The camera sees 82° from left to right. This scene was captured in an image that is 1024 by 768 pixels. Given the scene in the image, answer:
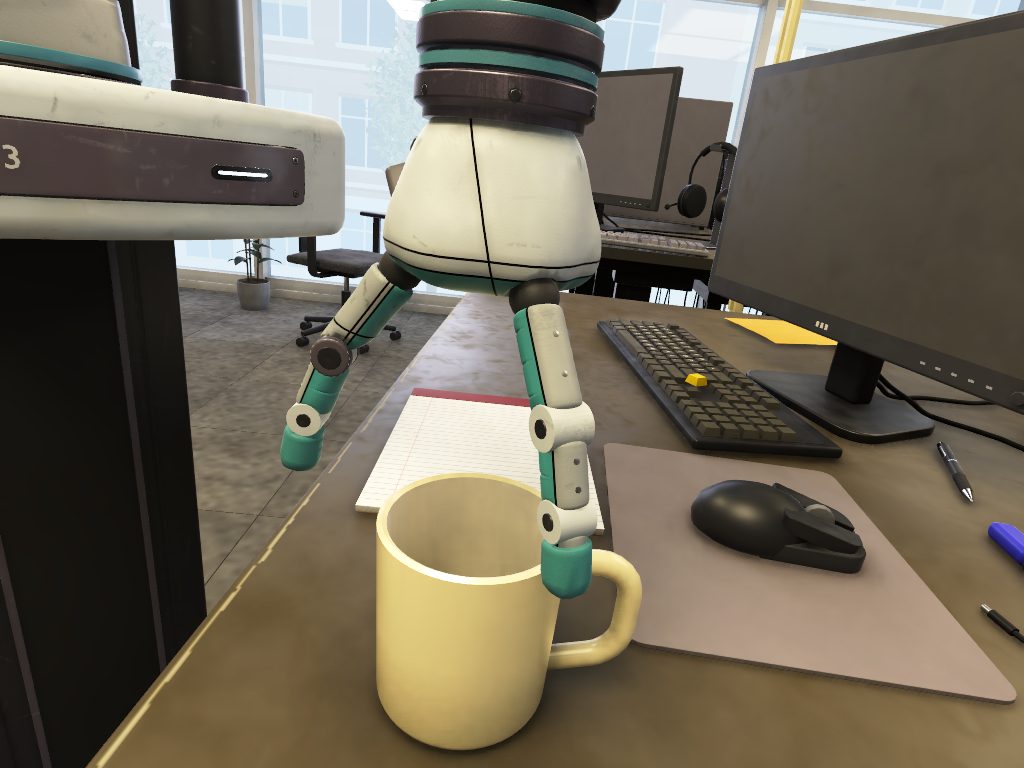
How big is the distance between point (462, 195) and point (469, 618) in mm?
148

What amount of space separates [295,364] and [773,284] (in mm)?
2477

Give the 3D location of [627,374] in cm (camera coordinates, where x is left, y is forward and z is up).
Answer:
(-14.7, 75.3, 1.2)

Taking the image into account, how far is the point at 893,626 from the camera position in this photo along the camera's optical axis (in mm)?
343

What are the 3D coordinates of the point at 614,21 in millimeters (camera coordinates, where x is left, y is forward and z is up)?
(-2912, 16789, 10300)

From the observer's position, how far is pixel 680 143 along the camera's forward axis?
2.075 meters

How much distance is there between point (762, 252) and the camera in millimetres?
769

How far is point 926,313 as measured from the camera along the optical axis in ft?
1.790

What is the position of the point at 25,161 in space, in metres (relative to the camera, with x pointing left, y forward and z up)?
(0.233, 0.283, 0.107)

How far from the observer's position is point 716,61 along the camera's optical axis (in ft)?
56.280

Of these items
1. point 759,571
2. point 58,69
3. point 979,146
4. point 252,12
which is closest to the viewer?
point 58,69

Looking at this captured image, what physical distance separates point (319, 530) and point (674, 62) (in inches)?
782.49

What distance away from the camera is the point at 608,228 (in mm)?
1626

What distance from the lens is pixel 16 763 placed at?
1.840 ft

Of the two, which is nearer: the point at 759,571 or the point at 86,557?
the point at 759,571

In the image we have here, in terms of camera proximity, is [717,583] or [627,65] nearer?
[717,583]

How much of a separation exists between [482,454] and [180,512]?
333 mm

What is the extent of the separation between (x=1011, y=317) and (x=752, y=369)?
1.204 ft

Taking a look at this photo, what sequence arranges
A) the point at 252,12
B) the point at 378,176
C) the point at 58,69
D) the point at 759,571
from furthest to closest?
1. the point at 378,176
2. the point at 252,12
3. the point at 759,571
4. the point at 58,69

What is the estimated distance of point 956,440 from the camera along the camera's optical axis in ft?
2.136

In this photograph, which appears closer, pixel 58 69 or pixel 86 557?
pixel 58 69

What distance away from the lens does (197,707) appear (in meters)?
0.252

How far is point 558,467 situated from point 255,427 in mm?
2195
